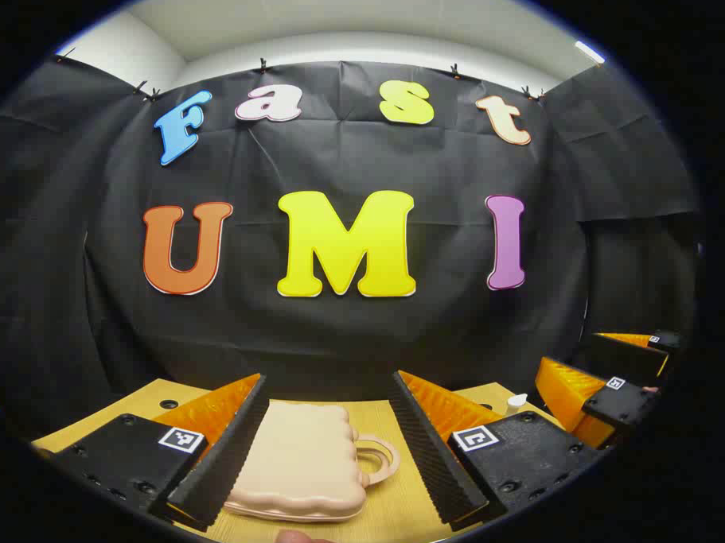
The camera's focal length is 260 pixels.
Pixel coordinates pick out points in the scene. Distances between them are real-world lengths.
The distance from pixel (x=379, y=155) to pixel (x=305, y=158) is 0.213m.
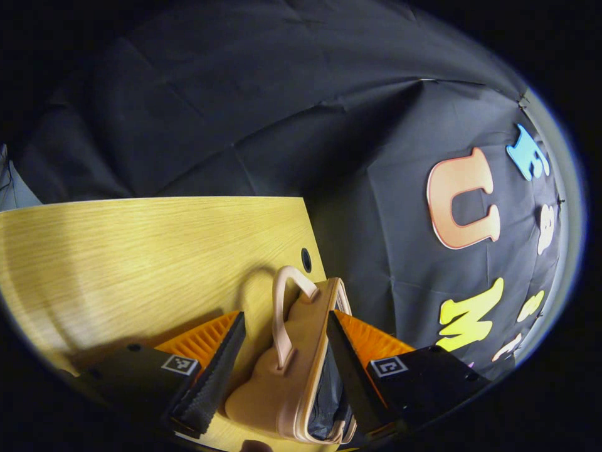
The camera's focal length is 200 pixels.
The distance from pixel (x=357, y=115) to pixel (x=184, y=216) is 0.443m.
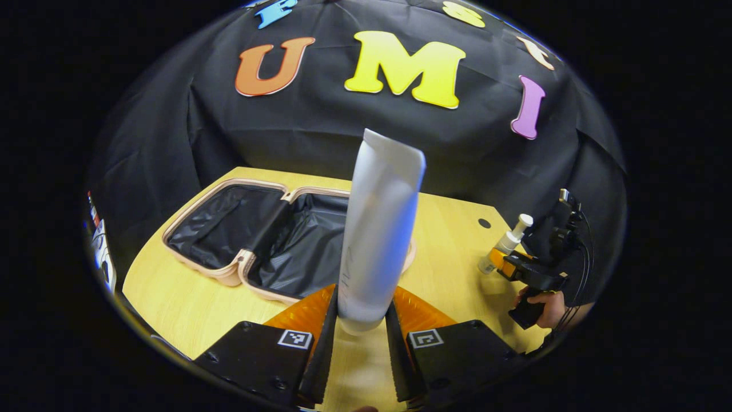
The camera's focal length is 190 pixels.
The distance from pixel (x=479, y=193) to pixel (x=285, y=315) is 0.727m.
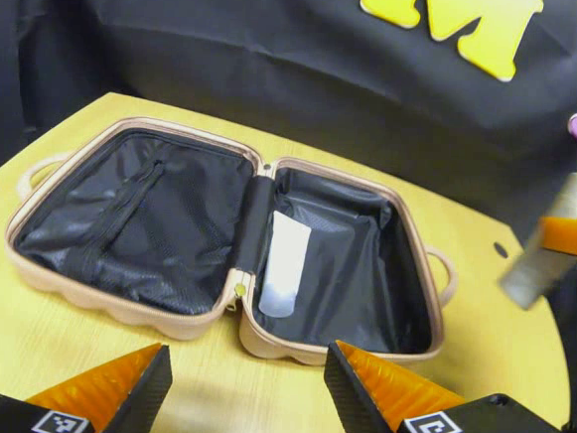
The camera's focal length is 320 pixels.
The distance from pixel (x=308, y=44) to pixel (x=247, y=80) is 0.138m.
